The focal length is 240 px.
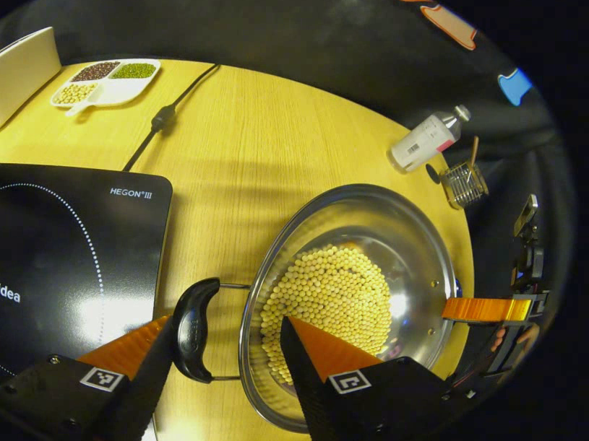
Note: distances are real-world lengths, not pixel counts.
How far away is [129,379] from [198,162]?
0.238 m

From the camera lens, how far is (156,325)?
0.341ft

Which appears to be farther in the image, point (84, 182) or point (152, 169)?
point (152, 169)

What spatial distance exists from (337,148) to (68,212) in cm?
35.0

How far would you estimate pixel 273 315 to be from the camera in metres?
0.192

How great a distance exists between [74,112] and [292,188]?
12.03 inches

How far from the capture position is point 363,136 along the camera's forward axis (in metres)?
0.385

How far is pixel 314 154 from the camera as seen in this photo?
1.029 feet

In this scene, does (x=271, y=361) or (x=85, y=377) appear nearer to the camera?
(x=85, y=377)

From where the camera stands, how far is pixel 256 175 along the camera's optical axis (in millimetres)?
259

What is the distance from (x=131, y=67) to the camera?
0.715 feet

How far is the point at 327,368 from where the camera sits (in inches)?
3.40

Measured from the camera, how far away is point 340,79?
35.4cm

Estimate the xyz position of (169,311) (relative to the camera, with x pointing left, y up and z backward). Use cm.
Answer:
(10.4, -9.2, -16.5)

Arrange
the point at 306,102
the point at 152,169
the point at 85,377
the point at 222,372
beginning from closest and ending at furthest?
the point at 85,377 → the point at 222,372 → the point at 152,169 → the point at 306,102

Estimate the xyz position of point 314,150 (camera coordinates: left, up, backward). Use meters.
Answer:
(-0.032, 0.112, -0.317)

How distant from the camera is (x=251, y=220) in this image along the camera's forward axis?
9.29 inches

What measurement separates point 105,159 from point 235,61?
11.87 inches

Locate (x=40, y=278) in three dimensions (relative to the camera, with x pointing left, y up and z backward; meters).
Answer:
(0.172, -0.048, -0.081)

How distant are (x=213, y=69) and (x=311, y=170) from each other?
0.259m

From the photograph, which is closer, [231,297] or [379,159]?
[231,297]

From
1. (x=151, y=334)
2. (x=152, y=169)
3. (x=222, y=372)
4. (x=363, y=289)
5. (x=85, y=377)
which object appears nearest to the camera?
(x=85, y=377)

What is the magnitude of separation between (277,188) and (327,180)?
0.078 m
